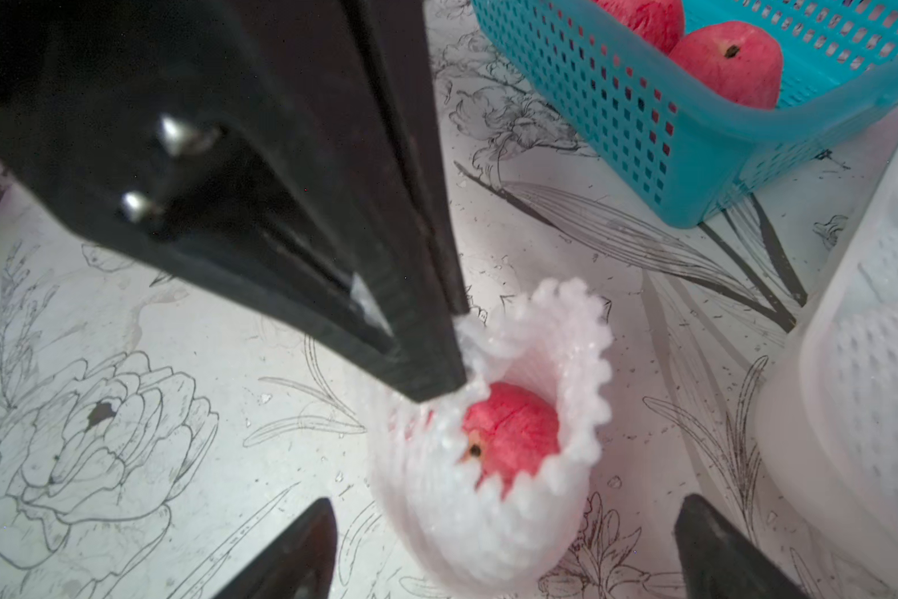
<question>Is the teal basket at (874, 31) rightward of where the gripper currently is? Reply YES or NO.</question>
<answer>YES.</answer>
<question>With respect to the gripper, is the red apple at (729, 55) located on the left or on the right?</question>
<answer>Right.</answer>
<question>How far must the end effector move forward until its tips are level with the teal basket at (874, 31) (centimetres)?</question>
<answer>Around 26.0 cm.</answer>
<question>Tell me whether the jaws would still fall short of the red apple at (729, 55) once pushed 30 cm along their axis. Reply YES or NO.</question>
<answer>NO.</answer>
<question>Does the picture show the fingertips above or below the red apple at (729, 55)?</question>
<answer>Below.</answer>
